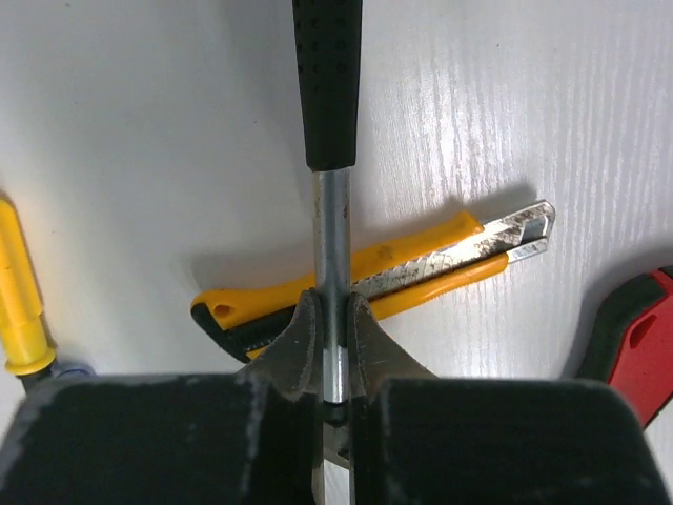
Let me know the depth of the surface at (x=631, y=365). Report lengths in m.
approx. 0.161 m
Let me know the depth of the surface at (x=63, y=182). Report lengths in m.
approx. 0.161 m
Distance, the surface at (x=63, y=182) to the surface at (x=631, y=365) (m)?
approx. 0.237 m
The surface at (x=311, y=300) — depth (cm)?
approx. 13.3 cm
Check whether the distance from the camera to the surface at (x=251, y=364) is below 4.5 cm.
no
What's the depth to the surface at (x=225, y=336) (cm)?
approx. 17.6 cm
